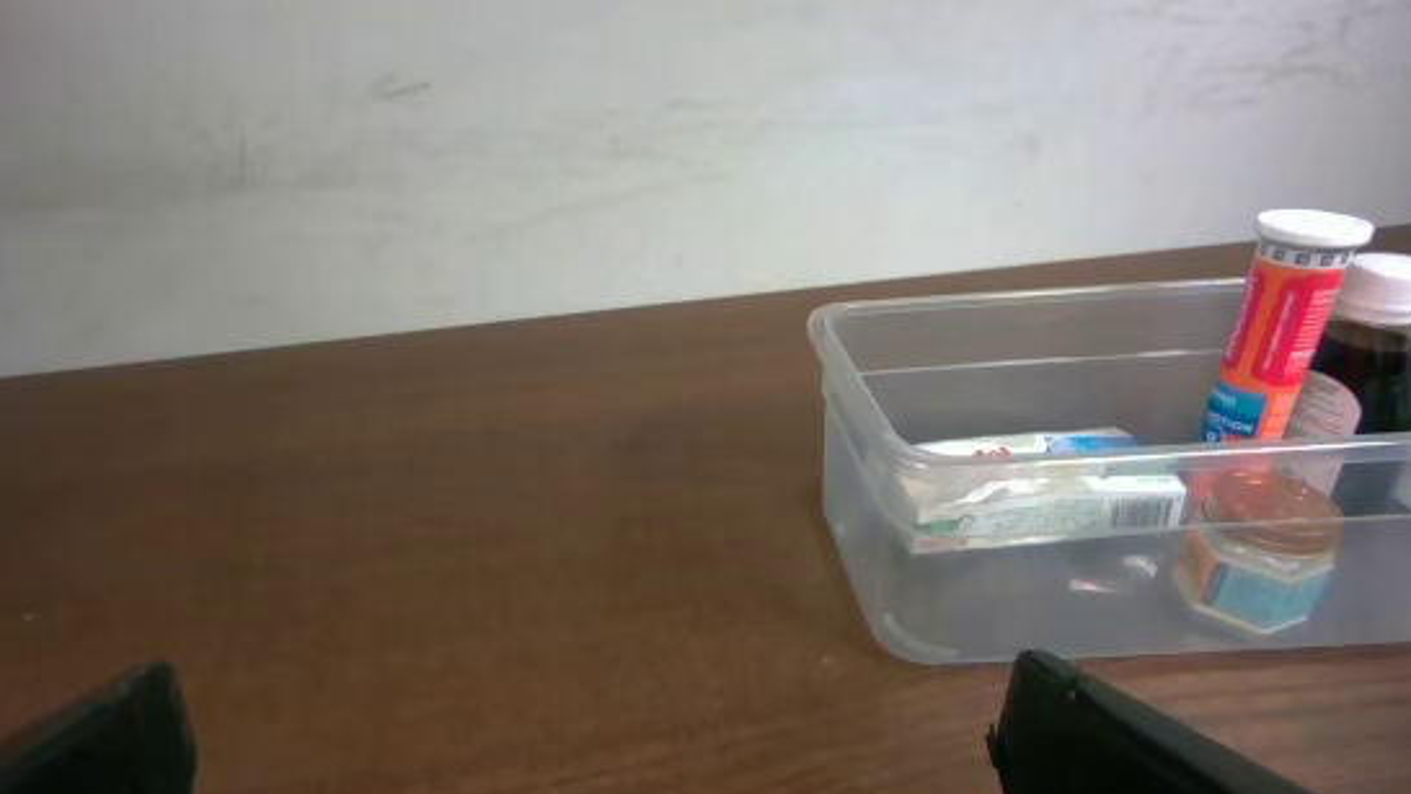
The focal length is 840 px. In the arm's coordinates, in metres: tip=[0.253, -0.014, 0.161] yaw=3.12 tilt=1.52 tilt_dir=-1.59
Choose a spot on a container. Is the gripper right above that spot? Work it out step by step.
Container: pixel (1097, 355)
Where the gripper would land: below the picture
Offset right in the picture ≈ 0.220 m
Offset up in the picture ≈ 0.279 m
Picture right, in the arm's axes = (cos(yaw), sin(yaw)) = (cos(3.12), sin(3.12)) = (-1.000, 0.022)
Picture up, in the arm's axes = (-sin(yaw), cos(yaw)) = (-0.022, -1.000)
Move = offset right * picture right + offset up * picture up = 0.220 * (-1.000, 0.022) + 0.279 * (-0.022, -1.000) = (-0.226, -0.274) m
Target = tip + move = (0.253, -0.014) + (-0.226, -0.274) = (0.027, -0.288) m
Length of the move = sqrt((-0.226)^2 + (-0.274)^2) = 0.355 m
Lined up (within 0.02 m)? 0.355 >= 0.02, so no
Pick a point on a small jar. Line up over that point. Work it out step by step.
Small jar: pixel (1257, 562)
Where the gripper would land: below the picture
Offset right in the picture ≈ 0.222 m
Offset up in the picture ≈ 0.162 m
Picture right, in the arm's axes = (cos(yaw), sin(yaw)) = (cos(3.12), sin(3.12)) = (-1.000, 0.022)
Picture up, in the arm's axes = (-sin(yaw), cos(yaw)) = (-0.022, -1.000)
Move = offset right * picture right + offset up * picture up = 0.222 * (-1.000, 0.022) + 0.162 * (-0.022, -1.000) = (-0.226, -0.157) m
Target = tip + move = (0.253, -0.014) + (-0.226, -0.157) = (0.027, -0.171) m
Length of the move = sqrt((-0.226)^2 + (-0.157)^2) = 0.275 m
Lined up already (within 0.02 m)? 0.275 >= 0.02, so no
